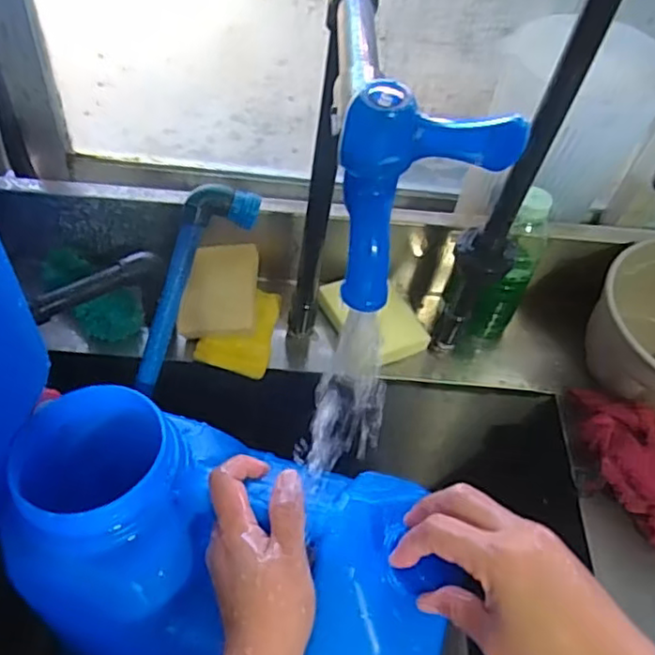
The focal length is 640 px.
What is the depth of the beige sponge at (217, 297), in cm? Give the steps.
Endpoints: (217, 245), (217, 334)
Actual size: about 9.1 cm
Size in pixels = 334 - 245 = 89 px
Distance = focal length * actual size / size in pixels = 640 * 9.1 / 89 = 65.4 cm
